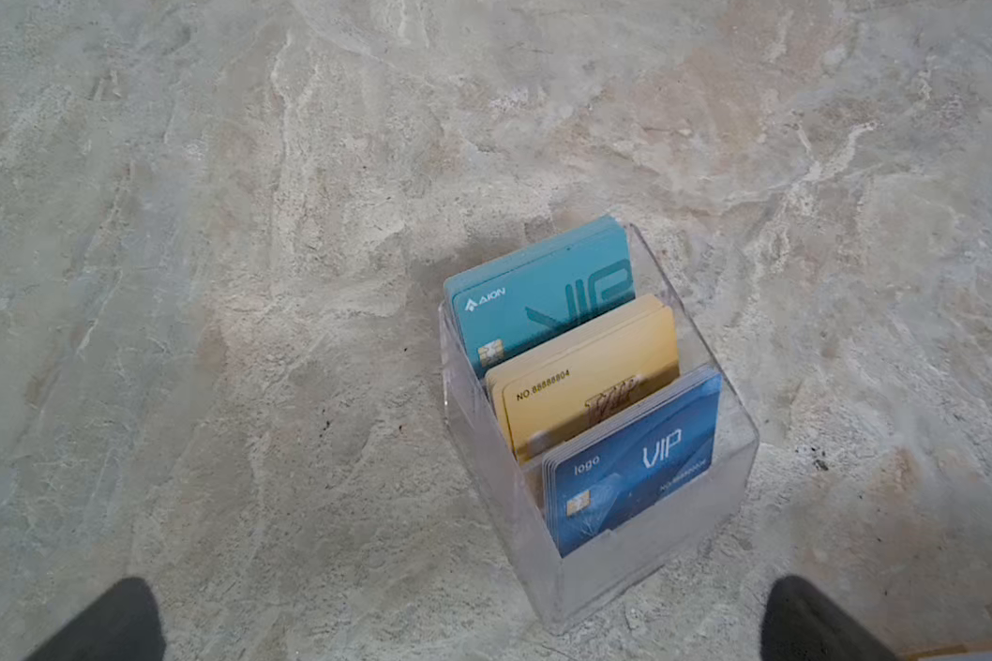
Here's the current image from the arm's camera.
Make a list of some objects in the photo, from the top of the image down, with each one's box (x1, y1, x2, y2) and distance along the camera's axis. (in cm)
- blue VIP card: [444, 216, 635, 377]; 26.0 cm
- clear plastic card holder: [438, 225, 759, 634]; 24.2 cm
- gold card: [485, 294, 678, 462]; 25.2 cm
- blue VIP card: [540, 366, 722, 555]; 25.2 cm

